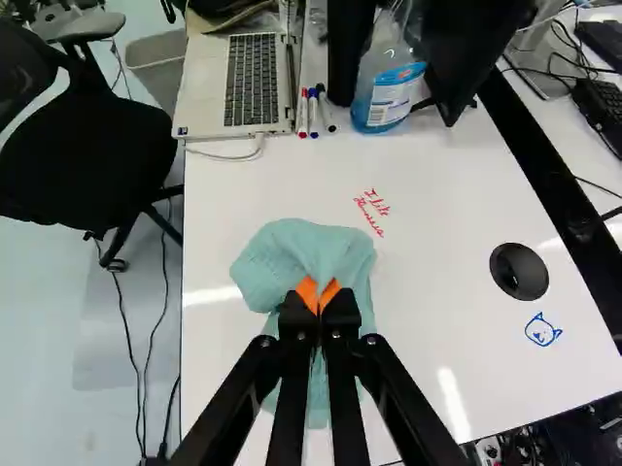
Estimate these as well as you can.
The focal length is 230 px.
the small blue cat drawing width:
41 millimeters
spatial distance the black round cap to the blue-liquid bottle:
350 millimeters
closest between the black round cap and the open laptop:
The black round cap
